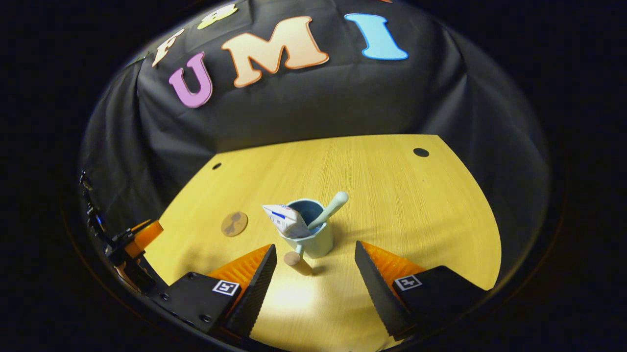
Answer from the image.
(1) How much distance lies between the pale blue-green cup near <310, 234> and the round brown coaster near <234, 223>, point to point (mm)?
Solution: ~262 millimeters
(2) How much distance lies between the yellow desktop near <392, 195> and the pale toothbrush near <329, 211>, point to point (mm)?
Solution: ~218 millimeters
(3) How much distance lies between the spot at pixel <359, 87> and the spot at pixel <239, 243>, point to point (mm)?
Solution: ~647 millimeters
